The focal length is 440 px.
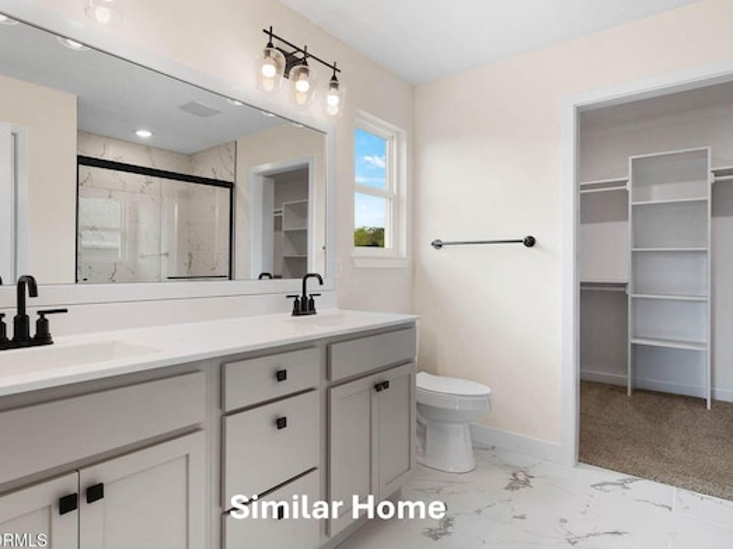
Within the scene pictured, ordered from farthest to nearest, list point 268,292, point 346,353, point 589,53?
point 589,53 > point 268,292 > point 346,353

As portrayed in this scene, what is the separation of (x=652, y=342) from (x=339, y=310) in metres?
2.86

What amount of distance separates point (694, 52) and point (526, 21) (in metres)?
0.81

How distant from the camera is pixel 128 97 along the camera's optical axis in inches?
62.3

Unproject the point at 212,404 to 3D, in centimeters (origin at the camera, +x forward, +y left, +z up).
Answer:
(124, 44, -37)

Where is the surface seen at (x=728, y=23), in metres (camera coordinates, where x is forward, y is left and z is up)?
(2.18, -1.70, 1.19)

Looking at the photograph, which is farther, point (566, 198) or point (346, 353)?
point (566, 198)

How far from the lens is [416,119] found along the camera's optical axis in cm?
316

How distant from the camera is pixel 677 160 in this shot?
12.5ft

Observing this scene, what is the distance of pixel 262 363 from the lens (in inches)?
54.2

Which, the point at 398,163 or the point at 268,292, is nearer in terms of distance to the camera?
the point at 268,292

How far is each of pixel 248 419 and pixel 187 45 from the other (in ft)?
4.83

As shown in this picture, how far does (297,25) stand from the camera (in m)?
2.24

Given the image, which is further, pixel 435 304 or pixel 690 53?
pixel 435 304

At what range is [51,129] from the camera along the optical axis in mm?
1375

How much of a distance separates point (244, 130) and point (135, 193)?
0.60 m

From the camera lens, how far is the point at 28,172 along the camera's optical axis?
4.32ft

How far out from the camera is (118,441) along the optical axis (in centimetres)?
102

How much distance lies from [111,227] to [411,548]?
168 cm

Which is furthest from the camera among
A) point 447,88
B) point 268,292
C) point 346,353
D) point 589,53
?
point 447,88

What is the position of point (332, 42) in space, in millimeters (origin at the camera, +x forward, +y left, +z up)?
(2449, 193, 1294)

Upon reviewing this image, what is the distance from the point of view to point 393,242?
307 cm

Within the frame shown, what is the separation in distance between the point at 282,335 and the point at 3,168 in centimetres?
99
